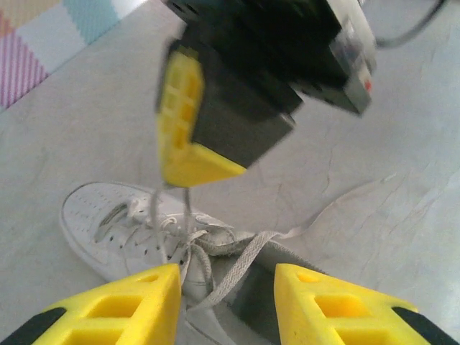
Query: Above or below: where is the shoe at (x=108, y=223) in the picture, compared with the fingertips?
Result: In the picture, the shoe at (x=108, y=223) is above the fingertips.
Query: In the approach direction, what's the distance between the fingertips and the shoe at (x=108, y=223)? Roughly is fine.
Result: I'd say 12cm.
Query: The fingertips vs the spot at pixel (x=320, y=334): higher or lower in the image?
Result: In the image, the fingertips appear higher than the spot at pixel (x=320, y=334).
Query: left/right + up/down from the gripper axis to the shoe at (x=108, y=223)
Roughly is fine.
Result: Move 10cm to the left and 7cm down.
